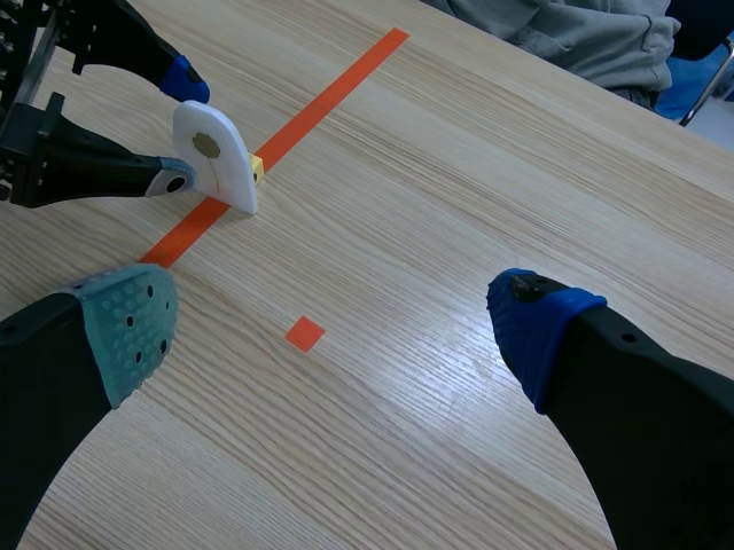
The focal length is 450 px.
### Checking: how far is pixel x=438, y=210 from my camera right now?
37 cm

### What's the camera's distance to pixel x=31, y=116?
22 cm

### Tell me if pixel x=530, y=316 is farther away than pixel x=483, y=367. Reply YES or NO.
NO

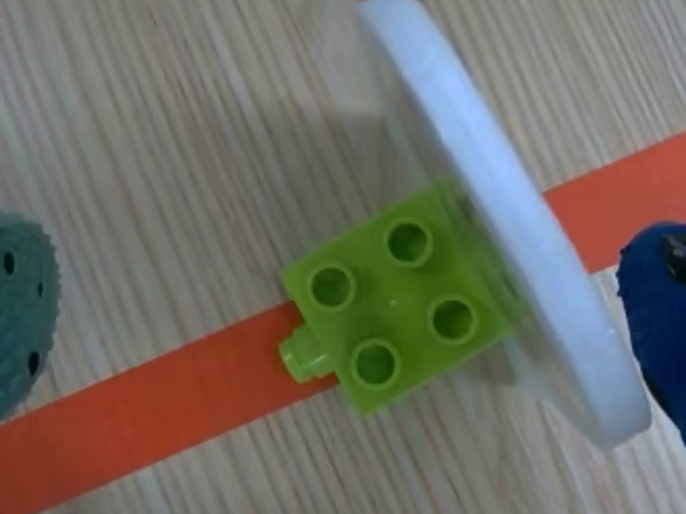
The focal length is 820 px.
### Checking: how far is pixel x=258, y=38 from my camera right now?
18 cm

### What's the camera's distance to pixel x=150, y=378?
18 cm

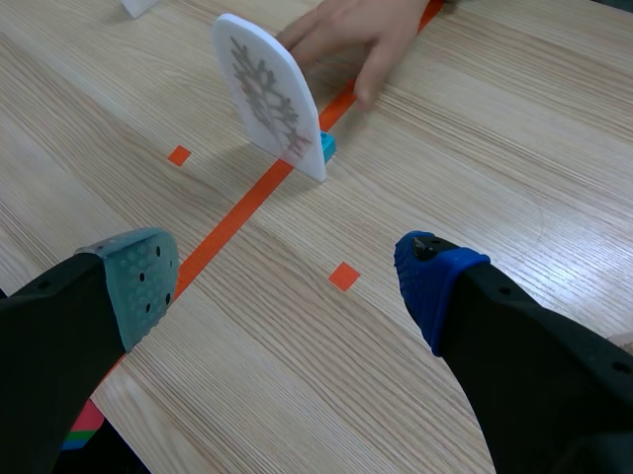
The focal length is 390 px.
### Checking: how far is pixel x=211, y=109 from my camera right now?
42 cm

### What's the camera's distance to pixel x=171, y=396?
31 cm

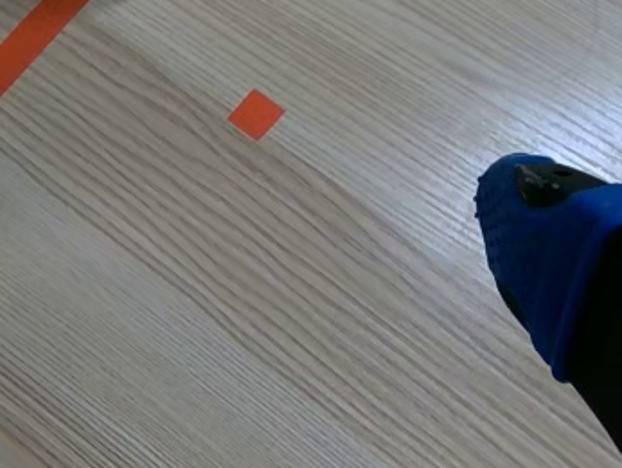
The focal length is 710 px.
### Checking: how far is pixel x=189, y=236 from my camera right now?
32 cm

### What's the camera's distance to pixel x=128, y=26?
34 cm

